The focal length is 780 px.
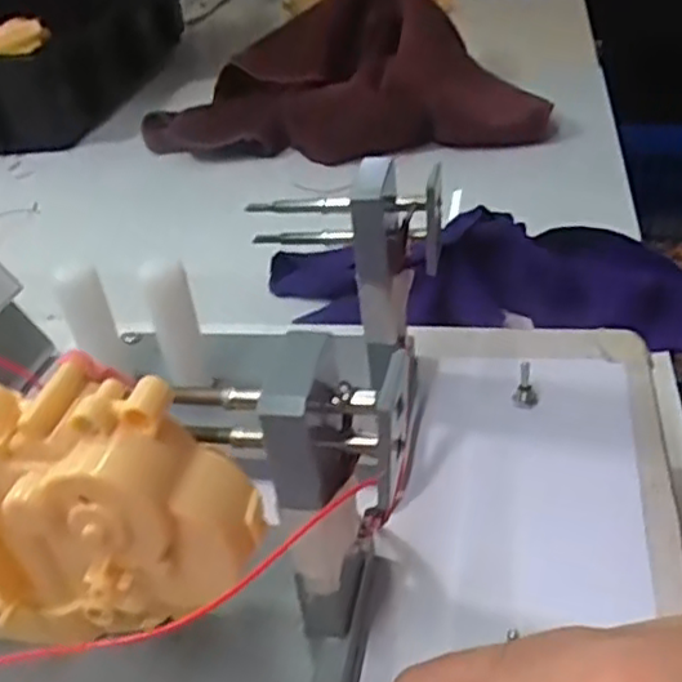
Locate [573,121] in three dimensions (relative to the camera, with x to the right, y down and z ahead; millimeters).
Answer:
(203, -191, 684)

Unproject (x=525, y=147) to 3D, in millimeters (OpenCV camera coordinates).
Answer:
(151, -158, 640)

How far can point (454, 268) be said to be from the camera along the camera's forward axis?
42.7cm

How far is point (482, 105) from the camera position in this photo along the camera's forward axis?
26.22 inches

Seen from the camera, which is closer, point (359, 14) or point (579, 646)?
point (579, 646)

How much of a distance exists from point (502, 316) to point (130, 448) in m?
0.308

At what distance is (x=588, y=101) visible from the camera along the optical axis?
67.5 cm

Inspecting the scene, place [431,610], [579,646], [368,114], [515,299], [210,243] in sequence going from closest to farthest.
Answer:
[579,646] < [431,610] < [515,299] < [368,114] < [210,243]

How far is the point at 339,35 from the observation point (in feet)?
2.448

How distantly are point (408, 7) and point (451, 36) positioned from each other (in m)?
0.060

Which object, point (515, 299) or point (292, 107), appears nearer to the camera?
point (515, 299)

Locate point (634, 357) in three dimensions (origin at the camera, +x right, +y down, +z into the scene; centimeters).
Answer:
(10.7, 0.6, 28.3)

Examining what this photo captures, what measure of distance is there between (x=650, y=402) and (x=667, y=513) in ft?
0.165

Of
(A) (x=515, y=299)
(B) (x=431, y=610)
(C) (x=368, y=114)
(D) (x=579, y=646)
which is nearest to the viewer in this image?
(D) (x=579, y=646)

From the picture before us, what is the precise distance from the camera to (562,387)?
27.2 centimetres

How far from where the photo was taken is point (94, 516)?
15.2cm

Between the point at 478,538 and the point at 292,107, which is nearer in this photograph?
the point at 478,538

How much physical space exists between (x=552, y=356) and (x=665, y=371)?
0.136 metres

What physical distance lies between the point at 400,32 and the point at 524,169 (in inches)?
7.07

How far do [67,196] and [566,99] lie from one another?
0.446 meters

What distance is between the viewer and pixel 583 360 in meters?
0.283

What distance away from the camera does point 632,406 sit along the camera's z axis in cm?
26.1

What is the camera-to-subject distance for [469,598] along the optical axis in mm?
205
